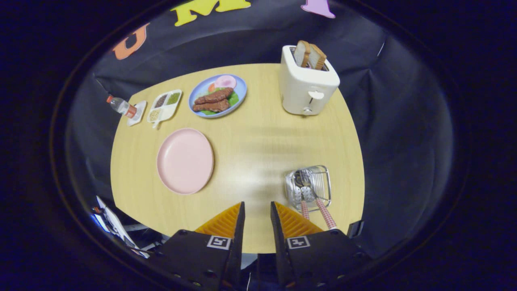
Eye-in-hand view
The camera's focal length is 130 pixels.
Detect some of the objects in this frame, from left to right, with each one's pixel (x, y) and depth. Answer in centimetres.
- white divided tray: [165, 112]; 37.4 cm
- pink plate: [185, 162]; 33.8 cm
- blue plate: [201, 89]; 40.7 cm
- white toaster: [304, 91]; 26.6 cm

